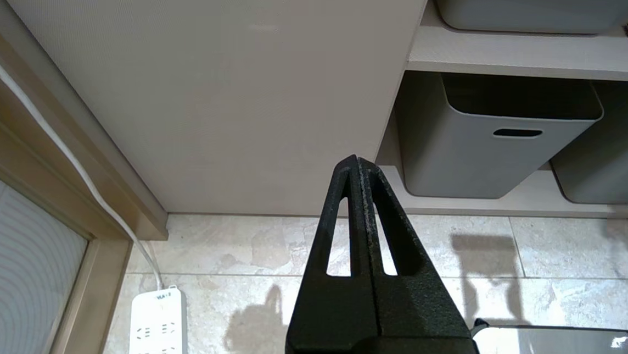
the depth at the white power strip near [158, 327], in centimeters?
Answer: I'd estimate 68.5 centimeters.
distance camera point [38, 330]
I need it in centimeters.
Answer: Roughly 55.6 centimeters.
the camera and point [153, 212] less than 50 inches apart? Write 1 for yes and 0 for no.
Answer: 1
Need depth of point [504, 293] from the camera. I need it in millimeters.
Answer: Point [504, 293] sits about 758 millimeters away.
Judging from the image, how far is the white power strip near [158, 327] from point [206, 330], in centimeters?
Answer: That's roughly 8.9 centimeters.
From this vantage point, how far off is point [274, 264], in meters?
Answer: Point [274, 264] sits about 0.776 meters away.
